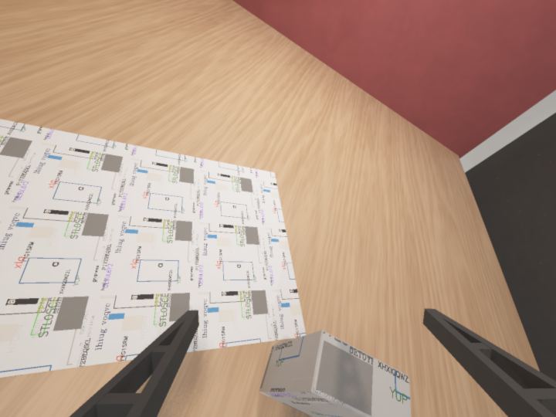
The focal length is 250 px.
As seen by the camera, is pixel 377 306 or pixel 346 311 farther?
pixel 377 306

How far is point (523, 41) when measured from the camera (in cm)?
55.2

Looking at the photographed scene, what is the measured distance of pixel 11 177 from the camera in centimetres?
20.7

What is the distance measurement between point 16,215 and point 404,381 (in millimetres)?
312

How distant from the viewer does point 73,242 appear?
20.0 centimetres

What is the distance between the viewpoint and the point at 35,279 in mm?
178

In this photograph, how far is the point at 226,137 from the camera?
13.78 inches

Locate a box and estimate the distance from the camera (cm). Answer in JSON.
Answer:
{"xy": [333, 380], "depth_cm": 14.8}

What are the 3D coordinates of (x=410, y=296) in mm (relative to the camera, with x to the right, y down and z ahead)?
(179, 118, 334)

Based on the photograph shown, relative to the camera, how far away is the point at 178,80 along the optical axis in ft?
1.22

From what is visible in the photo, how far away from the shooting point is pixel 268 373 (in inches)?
7.89

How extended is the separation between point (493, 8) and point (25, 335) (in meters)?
0.89

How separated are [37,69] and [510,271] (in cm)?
87.1

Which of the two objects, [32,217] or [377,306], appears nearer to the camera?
[32,217]

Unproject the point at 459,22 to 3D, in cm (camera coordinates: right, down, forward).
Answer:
(41.1, -42.2, 56.0)

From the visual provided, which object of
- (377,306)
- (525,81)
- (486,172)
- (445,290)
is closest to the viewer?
(377,306)

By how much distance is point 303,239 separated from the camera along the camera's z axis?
0.31 metres

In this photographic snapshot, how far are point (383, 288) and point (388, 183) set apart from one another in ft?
0.76
